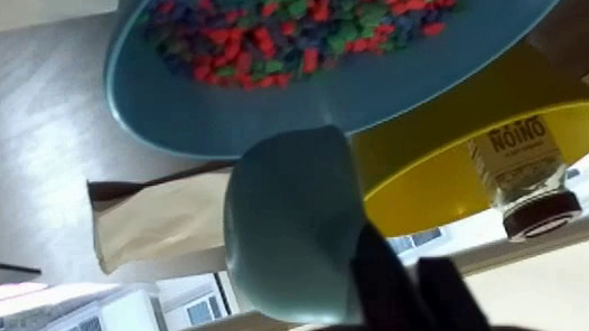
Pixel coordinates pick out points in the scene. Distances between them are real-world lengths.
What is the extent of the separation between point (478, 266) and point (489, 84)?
0.813m

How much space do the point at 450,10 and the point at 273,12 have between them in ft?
0.247

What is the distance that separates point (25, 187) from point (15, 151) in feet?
0.145

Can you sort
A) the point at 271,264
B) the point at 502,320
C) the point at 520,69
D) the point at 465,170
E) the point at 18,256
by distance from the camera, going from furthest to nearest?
the point at 502,320 → the point at 465,170 → the point at 18,256 → the point at 520,69 → the point at 271,264

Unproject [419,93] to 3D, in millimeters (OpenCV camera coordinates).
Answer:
(52, -30, 355)

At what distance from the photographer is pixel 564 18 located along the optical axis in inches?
19.79

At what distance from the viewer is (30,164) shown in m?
0.430

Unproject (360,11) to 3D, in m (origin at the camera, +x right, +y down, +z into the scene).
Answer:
(0.024, -0.058, 0.318)

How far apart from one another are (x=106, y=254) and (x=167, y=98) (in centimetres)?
26.4

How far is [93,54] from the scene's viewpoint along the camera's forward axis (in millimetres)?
357

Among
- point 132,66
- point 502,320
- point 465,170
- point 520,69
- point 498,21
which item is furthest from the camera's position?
point 502,320

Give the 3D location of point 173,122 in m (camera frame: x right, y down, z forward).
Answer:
(-0.047, -0.016, 0.314)

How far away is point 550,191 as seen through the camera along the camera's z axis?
1.524ft

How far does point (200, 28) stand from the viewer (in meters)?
0.307

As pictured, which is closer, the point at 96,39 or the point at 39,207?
the point at 96,39

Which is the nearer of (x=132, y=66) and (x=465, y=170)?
(x=132, y=66)

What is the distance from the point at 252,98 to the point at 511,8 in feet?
0.351

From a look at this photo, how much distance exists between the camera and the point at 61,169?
0.446m

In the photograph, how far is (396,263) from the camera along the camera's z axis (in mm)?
162

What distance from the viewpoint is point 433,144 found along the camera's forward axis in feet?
1.407

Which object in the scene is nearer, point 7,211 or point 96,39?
point 96,39

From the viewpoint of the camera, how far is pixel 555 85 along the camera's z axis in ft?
1.479

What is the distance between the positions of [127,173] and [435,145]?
0.179 metres
